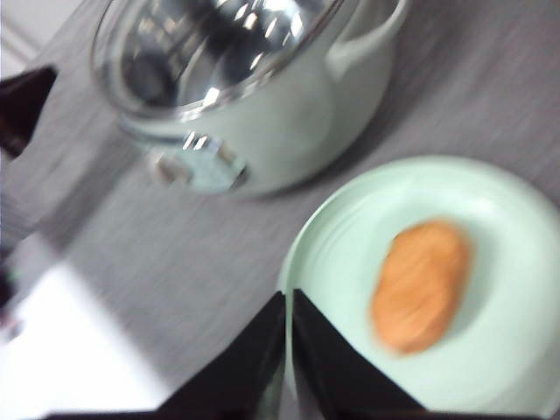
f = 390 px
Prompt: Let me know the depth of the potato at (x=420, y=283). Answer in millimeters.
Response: around 246 millimeters

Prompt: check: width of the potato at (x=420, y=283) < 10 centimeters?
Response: yes

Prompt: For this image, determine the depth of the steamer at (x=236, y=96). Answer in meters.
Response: around 0.266 meters

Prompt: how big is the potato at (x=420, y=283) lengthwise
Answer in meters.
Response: around 0.099 meters

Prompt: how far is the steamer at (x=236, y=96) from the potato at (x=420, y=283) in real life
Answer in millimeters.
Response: around 170 millimeters

